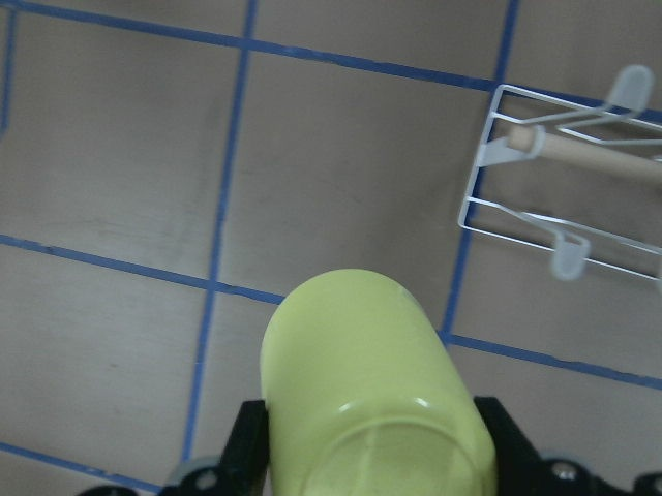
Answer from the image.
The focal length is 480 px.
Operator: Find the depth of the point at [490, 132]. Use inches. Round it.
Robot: 17 inches
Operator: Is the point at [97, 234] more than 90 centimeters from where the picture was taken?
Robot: No
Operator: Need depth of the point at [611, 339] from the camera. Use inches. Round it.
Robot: 18 inches
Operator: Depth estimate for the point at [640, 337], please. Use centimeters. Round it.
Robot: 44 centimeters
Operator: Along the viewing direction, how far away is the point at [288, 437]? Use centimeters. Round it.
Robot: 12 centimeters
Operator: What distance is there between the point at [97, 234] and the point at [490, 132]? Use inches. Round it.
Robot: 16 inches
